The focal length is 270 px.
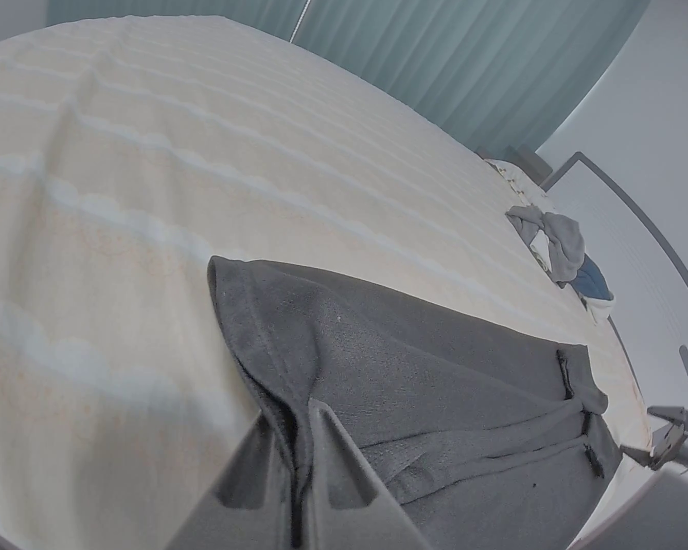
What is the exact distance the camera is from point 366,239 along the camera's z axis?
216 mm

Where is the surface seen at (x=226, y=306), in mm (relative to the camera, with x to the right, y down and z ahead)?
(-51, 14, 110)

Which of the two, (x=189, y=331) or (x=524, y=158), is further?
(x=524, y=158)

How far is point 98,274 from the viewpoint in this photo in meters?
0.09

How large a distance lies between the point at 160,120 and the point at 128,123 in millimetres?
27

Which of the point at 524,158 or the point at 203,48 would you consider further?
the point at 524,158

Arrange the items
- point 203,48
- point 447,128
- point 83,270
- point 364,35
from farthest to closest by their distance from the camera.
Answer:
1. point 447,128
2. point 364,35
3. point 203,48
4. point 83,270

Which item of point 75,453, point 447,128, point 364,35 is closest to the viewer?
point 75,453

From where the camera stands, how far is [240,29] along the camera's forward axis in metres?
0.67

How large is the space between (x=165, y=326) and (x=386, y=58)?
5.316ft

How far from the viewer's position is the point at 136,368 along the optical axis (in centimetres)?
7.9

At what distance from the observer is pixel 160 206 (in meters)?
0.12

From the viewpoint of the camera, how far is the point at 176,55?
0.27 m

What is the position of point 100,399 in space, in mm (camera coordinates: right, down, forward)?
(-84, 46, 65)

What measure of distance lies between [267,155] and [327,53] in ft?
4.57

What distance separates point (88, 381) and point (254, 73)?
464mm

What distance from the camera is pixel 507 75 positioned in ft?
4.02

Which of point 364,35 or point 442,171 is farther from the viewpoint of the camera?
point 364,35

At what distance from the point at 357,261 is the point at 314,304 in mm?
72

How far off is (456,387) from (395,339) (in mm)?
53

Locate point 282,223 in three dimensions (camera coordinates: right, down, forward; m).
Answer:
(-0.040, -0.034, 0.172)

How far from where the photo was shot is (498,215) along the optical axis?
60.5 cm

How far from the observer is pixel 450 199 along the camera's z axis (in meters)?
0.43
